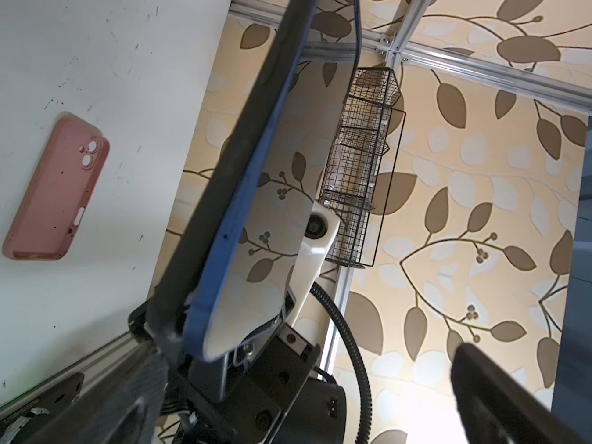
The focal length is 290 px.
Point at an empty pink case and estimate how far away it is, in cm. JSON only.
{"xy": [55, 189], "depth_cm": 33.2}
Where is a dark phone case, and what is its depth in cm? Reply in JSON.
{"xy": [253, 103], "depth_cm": 8.4}
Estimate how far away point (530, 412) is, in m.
0.065
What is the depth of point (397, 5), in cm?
62.4
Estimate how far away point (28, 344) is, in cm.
34.9
